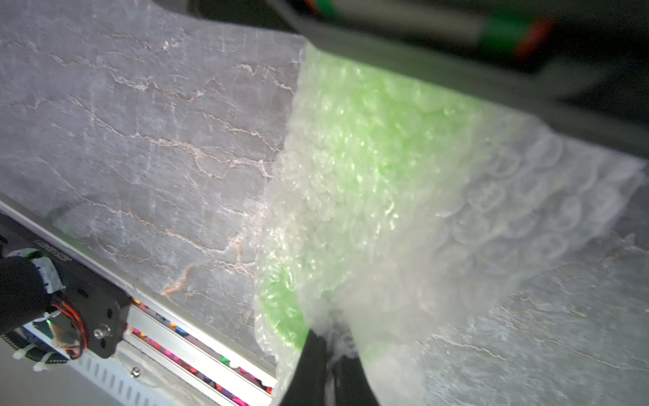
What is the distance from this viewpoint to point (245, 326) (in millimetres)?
191

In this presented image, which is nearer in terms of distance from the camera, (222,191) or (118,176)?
(222,191)

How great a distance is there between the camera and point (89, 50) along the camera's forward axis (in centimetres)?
19.0

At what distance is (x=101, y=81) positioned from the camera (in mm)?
191

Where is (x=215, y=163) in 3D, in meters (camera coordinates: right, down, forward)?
(-0.087, -0.025, 0.177)

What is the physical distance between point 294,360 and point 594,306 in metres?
0.179

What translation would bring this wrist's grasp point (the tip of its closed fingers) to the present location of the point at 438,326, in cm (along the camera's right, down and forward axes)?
(7.6, 3.2, 6.1)

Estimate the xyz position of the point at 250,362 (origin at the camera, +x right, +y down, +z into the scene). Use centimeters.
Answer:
(-6.4, 13.1, 19.4)

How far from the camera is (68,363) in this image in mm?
246

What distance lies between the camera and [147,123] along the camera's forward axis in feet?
0.612

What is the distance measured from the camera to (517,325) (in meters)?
0.146

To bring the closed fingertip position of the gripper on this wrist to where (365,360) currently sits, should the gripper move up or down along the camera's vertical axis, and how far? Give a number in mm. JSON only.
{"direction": "down", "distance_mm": 44}

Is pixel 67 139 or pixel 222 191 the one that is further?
pixel 67 139

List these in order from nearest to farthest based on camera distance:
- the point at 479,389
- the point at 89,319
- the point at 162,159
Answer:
1. the point at 479,389
2. the point at 162,159
3. the point at 89,319

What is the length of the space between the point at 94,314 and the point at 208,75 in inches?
9.44

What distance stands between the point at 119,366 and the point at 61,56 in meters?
0.277

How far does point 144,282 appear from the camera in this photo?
0.209 m

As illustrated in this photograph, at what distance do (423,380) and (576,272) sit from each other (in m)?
0.117

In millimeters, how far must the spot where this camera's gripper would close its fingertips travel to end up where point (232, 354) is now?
152

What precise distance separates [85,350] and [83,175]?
17.0 centimetres

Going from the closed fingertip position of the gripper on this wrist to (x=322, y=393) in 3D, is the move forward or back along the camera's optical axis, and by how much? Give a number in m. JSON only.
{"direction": "back", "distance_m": 0.036}

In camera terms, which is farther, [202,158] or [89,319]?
[89,319]

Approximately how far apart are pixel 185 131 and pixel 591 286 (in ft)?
0.949

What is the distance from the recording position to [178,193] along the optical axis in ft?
0.619

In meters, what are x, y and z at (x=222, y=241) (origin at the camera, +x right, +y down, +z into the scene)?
(-0.085, 0.033, 0.185)

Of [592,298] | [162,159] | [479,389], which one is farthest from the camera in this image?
[162,159]

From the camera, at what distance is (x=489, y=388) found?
0.155 m
